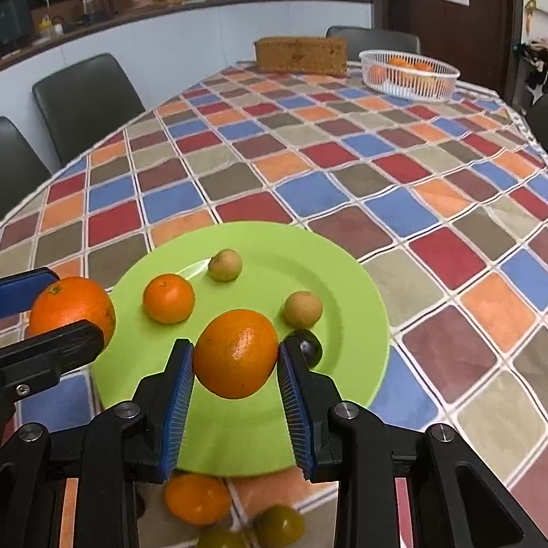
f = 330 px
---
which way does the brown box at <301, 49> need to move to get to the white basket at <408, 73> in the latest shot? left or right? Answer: right
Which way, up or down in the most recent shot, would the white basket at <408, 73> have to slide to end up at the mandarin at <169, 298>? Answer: down
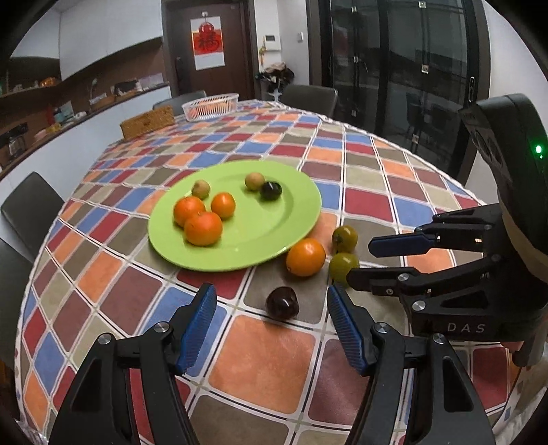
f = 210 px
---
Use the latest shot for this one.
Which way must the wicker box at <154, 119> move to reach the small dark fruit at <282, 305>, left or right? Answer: right
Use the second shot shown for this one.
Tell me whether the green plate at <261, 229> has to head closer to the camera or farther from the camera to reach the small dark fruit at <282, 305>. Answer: closer
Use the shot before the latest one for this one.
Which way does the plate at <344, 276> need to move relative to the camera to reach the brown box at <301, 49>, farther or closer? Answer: farther
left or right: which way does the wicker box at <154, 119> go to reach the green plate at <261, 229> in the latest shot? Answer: right
